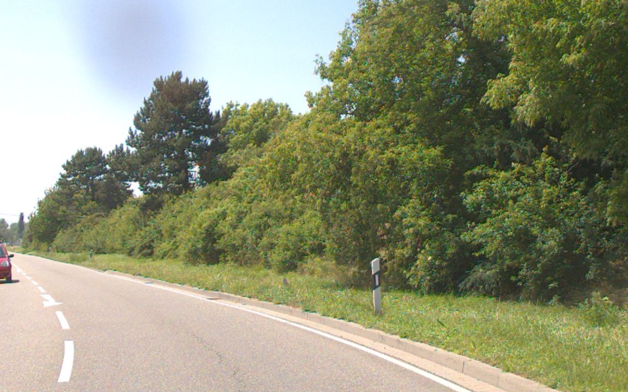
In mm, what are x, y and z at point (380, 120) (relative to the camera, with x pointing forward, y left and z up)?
(25388, -1775, 1912)

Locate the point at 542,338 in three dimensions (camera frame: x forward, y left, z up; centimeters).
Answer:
(1172, -284, -169)

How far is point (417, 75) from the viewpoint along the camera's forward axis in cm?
2569

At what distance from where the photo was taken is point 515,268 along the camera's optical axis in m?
20.7

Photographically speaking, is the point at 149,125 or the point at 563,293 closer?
the point at 563,293

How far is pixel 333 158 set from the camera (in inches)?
978

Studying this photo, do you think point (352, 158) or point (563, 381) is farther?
point (352, 158)

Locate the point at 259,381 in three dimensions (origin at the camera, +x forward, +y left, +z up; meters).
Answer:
(9.88, 0.58, -1.86)

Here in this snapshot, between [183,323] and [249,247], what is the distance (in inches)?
868

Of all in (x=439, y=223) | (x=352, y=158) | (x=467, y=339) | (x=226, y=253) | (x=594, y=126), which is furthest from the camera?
(x=226, y=253)

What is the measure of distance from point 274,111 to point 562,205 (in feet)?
168

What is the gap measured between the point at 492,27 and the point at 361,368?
7.43 meters

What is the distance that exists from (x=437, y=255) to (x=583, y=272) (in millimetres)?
4158

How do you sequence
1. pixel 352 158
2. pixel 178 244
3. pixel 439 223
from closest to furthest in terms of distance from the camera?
1. pixel 439 223
2. pixel 352 158
3. pixel 178 244

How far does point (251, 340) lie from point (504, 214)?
7.03 meters

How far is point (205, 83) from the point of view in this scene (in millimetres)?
69602

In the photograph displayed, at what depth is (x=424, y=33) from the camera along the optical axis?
25318mm

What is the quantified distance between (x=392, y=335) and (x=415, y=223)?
942cm

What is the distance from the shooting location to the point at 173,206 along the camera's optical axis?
203 feet

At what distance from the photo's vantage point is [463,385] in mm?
9667

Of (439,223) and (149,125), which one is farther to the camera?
(149,125)

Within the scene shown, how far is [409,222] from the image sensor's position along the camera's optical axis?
72.5ft

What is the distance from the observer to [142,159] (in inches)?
2648
